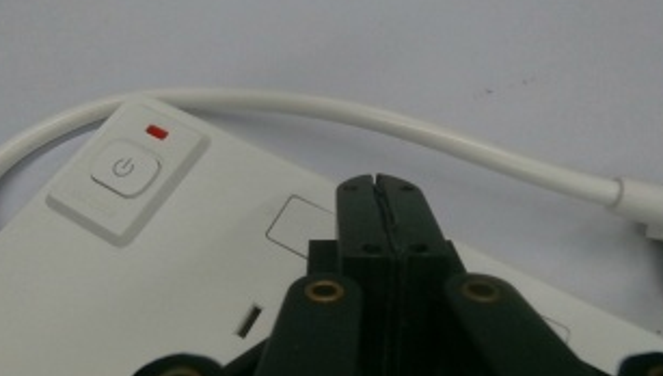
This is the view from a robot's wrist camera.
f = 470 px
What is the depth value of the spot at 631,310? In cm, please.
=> 13.4
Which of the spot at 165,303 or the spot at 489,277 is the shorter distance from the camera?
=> spot at 489,277
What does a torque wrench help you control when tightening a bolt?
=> How tightly it is turned
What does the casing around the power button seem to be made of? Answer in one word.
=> Plastic
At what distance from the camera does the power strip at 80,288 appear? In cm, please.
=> 11.2
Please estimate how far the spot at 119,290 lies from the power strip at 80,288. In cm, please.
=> 1.0
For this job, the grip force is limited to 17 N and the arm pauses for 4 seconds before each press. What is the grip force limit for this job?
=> The grip force is limited to 17 N.
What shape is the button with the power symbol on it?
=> A rounded square
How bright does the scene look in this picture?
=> Rather dim and grey
